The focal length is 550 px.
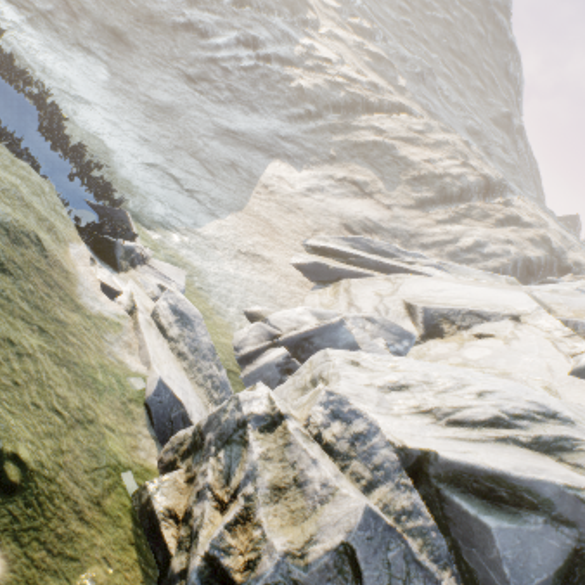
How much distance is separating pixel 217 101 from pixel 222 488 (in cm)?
2581

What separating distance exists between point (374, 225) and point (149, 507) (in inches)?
921

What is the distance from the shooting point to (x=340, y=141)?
3323 cm

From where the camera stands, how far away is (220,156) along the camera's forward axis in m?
24.5

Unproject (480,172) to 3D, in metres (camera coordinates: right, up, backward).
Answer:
(13.52, 8.96, -41.25)

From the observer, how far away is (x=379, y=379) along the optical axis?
998cm

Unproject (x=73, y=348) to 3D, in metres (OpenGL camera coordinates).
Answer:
(-2.97, -0.74, -7.33)

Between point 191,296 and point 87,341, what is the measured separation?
6008mm

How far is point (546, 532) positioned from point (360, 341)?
707 centimetres

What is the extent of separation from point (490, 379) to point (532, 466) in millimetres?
3206

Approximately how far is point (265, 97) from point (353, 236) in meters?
11.7

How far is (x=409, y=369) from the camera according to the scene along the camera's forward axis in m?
11.0

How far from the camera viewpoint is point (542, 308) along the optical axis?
17.9 meters

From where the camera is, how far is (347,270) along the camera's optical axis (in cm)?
2149

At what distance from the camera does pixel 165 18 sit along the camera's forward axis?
29701mm

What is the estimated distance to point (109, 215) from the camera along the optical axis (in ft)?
45.0

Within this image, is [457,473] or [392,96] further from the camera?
[392,96]

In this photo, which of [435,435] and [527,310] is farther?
[527,310]

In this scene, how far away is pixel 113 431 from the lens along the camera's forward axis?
6.91 meters

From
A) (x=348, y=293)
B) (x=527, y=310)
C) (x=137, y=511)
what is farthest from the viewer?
(x=348, y=293)

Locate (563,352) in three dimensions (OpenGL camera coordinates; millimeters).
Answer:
(6858, -1434, -15179)

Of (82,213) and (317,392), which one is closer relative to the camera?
(317,392)

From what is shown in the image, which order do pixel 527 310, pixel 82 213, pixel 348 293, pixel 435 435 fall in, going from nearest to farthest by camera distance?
1. pixel 435 435
2. pixel 82 213
3. pixel 527 310
4. pixel 348 293
